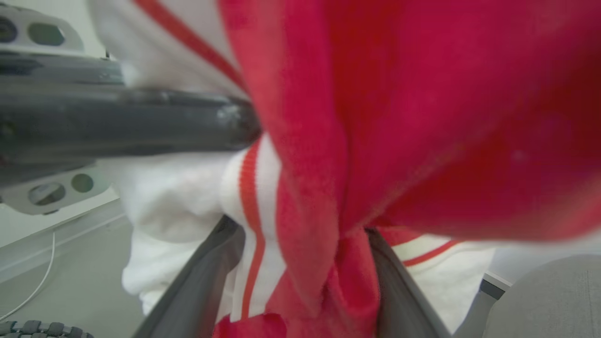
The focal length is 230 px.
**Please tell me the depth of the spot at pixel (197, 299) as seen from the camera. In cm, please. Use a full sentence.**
The range from the camera to the spot at pixel (197, 299) is 6.2 centimeters.

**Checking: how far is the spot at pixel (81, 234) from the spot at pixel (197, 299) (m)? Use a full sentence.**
distance from the spot at pixel (81, 234) to the spot at pixel (197, 299) is roughly 0.923 meters

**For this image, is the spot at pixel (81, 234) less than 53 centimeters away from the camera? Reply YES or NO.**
NO

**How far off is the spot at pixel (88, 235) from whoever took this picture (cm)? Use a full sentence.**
From the viewpoint of this photo, the spot at pixel (88, 235) is 68.7 centimeters away.

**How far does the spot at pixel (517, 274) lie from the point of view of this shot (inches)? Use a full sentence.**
The spot at pixel (517, 274) appears at a camera distance of 20.4 inches.

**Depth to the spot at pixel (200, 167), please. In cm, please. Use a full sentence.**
The range from the camera to the spot at pixel (200, 167) is 7.1 centimeters.

